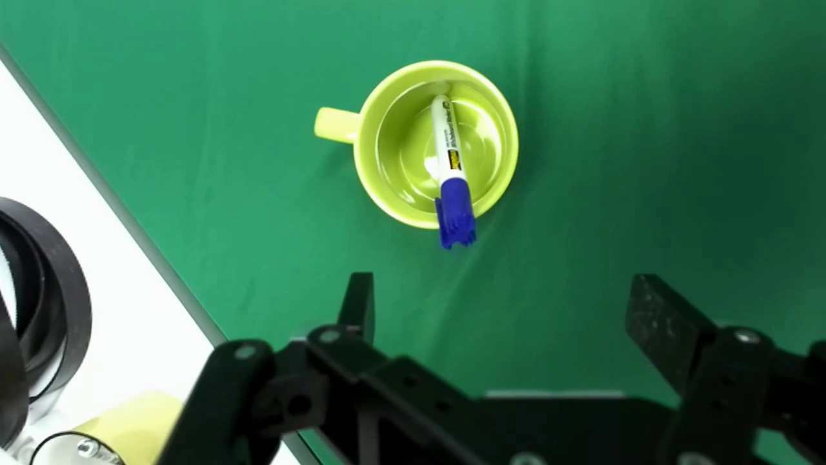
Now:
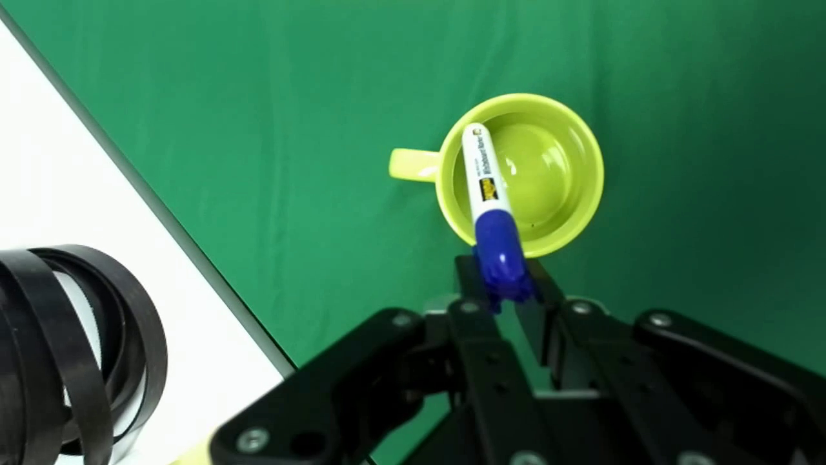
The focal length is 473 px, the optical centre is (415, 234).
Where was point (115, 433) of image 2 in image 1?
[31, 393]
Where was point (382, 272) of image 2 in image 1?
[311, 238]
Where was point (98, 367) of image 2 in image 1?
[12, 323]
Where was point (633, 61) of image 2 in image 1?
[565, 37]
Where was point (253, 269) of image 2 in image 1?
[180, 229]
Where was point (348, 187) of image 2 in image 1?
[279, 150]
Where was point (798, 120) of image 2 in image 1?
[716, 106]
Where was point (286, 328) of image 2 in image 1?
[212, 291]
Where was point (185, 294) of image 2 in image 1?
[112, 254]
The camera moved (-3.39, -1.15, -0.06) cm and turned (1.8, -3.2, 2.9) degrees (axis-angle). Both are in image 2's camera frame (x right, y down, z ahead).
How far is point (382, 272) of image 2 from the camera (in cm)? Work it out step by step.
Same point in image 1: (311, 238)
Lens distortion: small
Corrected for the turn = (311, 238) rotated by (-1.8, 3.2, -2.9) degrees = (339, 257)
Disparity in x = 339 - 382 = -43 px
Pixels from centre = 339 - 415 = -76 px
Depth = (focal length * move right - pixels from centre * move ahead) / disparity = (473 * (-3.39) - (-76) * (-0.06)) / (-43) = (-1603.47 - 4.56) / (-43) = -1608.03 / (-43) = 37.4 cm
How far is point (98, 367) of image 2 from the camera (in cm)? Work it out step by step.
Same point in image 1: (12, 323)
Lens distortion: small
Corrected for the turn = (12, 323) rotated by (-1.8, 3.2, -2.9) degrees = (58, 353)
Disparity in x = 58 - 98 = -40 px
Pixels from centre = 58 - 415 = -357 px
Depth = (focal length * move right - pixels from centre * move ahead) / disparity = (473 * (-3.39) - (-357) * (-0.06)) / (-40) = (-1603.47 - 21.42) / (-40) = -1624.89 / (-40) = 40.6 cm
